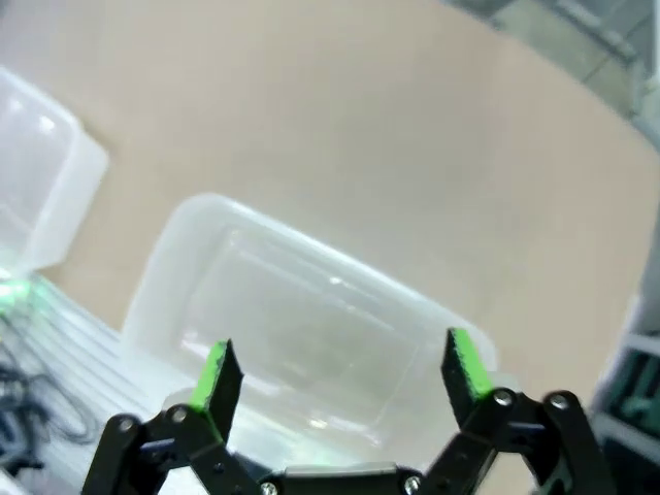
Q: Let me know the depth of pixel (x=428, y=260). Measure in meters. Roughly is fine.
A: 0.41 m
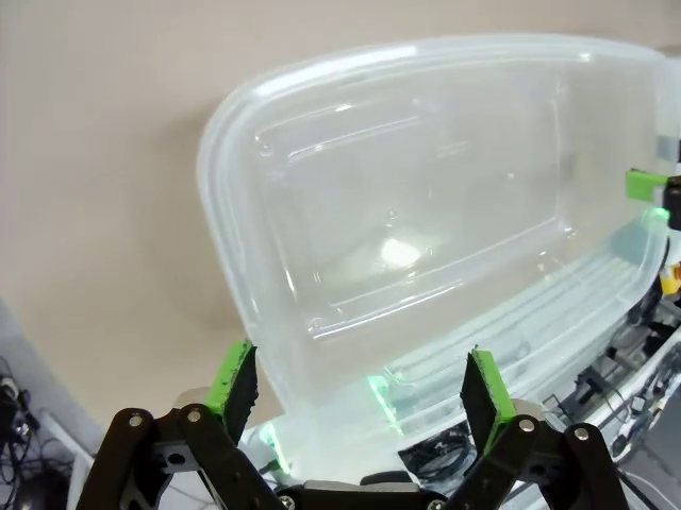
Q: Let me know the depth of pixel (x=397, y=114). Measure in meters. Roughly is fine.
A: 0.24 m
